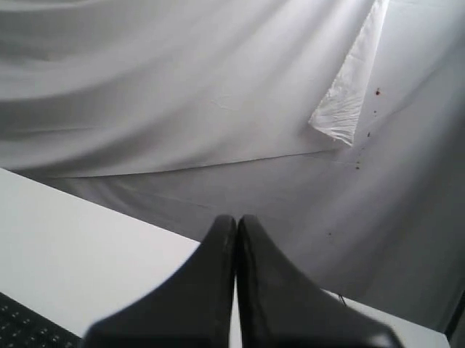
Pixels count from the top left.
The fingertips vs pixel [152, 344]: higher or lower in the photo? higher
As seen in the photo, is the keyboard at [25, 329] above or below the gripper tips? below
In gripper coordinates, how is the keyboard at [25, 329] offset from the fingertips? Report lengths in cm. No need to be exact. left by 25 cm, then down by 27 cm, then forward by 24 cm
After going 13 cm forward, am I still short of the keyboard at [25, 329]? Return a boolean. true
